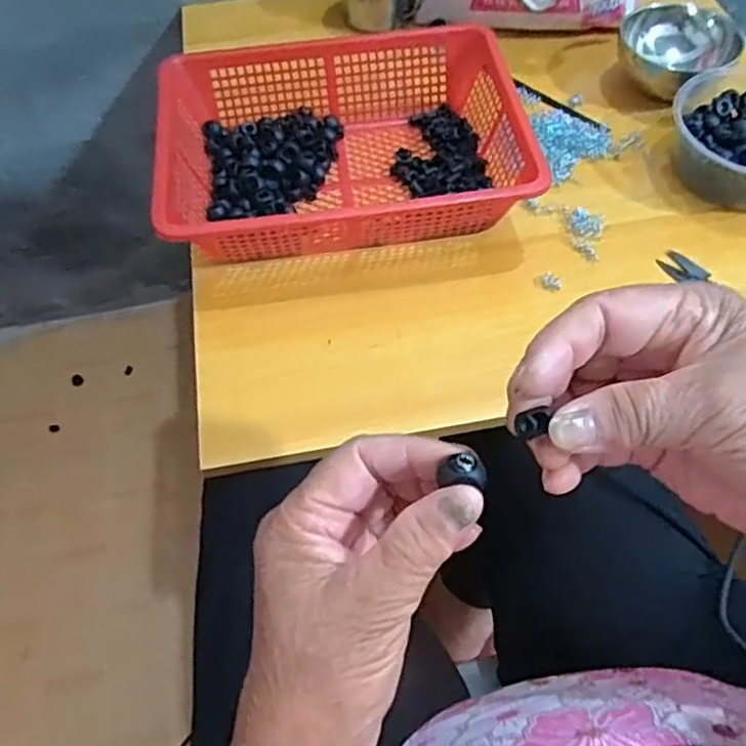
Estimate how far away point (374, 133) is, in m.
0.542
